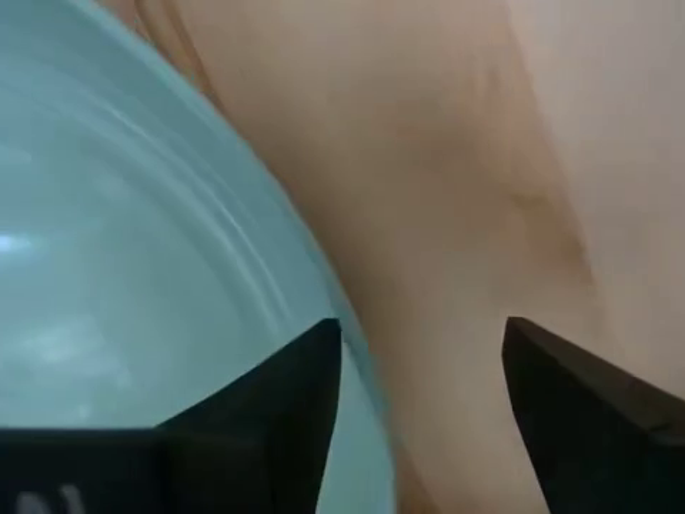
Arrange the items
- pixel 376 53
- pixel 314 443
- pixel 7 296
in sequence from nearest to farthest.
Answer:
1. pixel 314 443
2. pixel 376 53
3. pixel 7 296

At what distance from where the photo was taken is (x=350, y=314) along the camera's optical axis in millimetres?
139

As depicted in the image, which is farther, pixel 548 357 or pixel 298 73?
pixel 298 73

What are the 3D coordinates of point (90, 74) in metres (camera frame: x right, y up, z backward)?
(-0.067, 0.049, -0.128)

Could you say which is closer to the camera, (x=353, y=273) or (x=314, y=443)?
(x=314, y=443)

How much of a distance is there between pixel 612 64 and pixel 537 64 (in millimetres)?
17

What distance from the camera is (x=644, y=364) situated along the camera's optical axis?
12.5 cm

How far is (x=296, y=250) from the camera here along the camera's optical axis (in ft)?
0.440

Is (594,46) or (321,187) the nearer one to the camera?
(594,46)

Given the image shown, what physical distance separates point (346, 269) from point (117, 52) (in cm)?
8.3

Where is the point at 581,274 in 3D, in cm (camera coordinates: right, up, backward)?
(6.5, -0.5, -12.0)

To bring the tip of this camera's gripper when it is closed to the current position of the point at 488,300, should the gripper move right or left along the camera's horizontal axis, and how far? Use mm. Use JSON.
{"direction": "right", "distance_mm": 23}

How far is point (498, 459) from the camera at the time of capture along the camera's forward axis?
0.485ft

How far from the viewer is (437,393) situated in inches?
5.64

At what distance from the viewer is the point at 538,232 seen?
4.64 inches

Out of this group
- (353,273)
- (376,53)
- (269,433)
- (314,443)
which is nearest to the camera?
(269,433)

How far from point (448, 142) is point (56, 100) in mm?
109

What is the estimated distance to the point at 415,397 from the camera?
146mm

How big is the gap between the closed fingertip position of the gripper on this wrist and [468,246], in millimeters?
31

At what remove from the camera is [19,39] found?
0.419 ft

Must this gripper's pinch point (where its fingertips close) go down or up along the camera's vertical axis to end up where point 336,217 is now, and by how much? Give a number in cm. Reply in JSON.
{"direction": "up", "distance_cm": 3.0}

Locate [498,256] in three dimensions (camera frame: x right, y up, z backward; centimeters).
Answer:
(4.3, 0.0, -12.3)

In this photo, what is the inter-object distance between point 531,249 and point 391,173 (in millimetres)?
43

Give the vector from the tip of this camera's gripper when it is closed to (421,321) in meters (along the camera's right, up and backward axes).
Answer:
(0.005, 0.000, -0.027)

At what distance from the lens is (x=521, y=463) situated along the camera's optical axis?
147 millimetres

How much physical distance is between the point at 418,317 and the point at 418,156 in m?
0.047

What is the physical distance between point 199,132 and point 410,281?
0.071 metres
